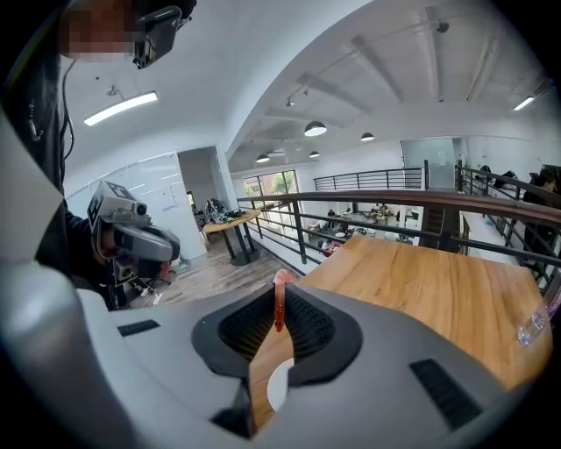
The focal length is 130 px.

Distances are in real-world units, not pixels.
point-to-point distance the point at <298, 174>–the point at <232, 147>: 17.7 feet
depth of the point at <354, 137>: 15.2 feet
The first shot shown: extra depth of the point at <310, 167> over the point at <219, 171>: 16.0 feet
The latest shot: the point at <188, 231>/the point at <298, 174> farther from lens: The point at <298, 174>
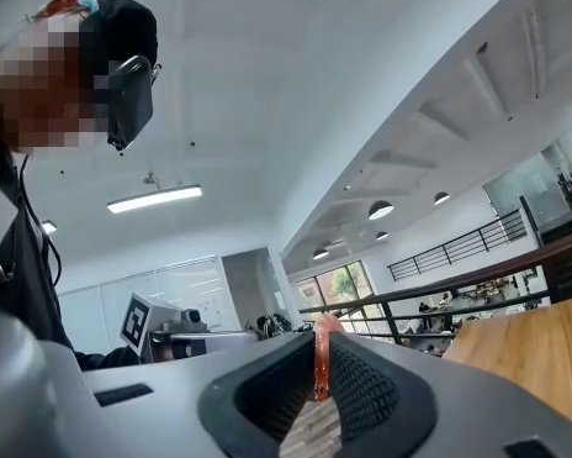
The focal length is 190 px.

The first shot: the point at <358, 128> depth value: 13.7 feet
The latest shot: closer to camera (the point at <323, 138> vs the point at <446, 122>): The point at <323, 138>
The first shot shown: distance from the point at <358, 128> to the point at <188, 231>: 21.7 feet
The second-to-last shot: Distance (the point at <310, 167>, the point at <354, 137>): 10.4 feet
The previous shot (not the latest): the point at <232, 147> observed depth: 7.6 feet
